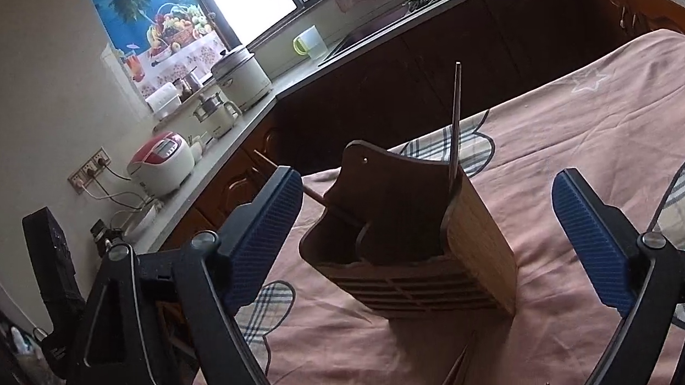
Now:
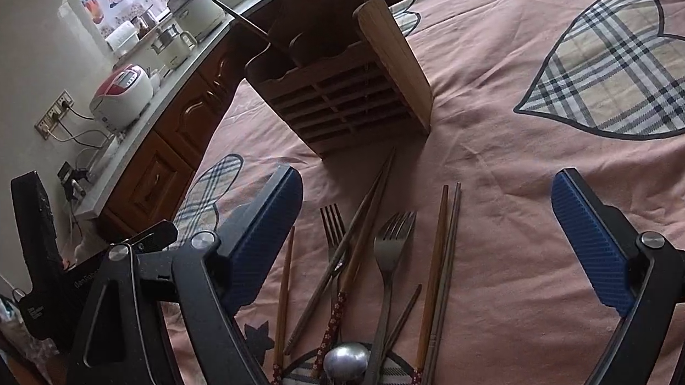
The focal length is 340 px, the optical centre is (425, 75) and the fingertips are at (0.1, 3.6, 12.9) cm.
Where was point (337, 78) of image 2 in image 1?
[415, 279]
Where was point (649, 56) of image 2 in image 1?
out of view
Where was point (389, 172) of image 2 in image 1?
[469, 360]
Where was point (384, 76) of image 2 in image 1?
[472, 283]
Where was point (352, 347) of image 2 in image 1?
out of view
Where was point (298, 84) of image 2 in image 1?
[367, 276]
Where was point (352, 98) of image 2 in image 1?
[430, 293]
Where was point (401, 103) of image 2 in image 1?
[487, 300]
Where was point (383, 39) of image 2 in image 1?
[473, 242]
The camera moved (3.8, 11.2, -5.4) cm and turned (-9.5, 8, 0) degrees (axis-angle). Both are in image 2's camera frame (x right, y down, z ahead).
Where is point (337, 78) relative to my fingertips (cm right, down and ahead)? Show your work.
Same point in image 1: (415, 279)
Lens distortion: too large to triangulate
Depth ~ 29.2 cm
Right of the camera ~ -7.8 cm
Down from the camera ~ 0.2 cm
From the fingertips = (right, down, depth) - fingertips = (-7.8, 0.2, 29.2) - (0.1, 3.6, 12.9) = (-7.9, -3.4, 16.3) cm
Would the fingertips close on that exact spot? no
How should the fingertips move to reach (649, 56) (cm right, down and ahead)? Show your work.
Same point in image 1: out of view, so can't triangulate
Depth ~ 25.0 cm
Right of the camera ~ 19.6 cm
Down from the camera ~ -1.6 cm
From the fingertips = (right, down, depth) - fingertips = (19.6, -1.6, 25.0) - (0.1, 3.6, 12.9) = (19.5, -5.2, 12.1) cm
Would the fingertips close on that exact spot? no
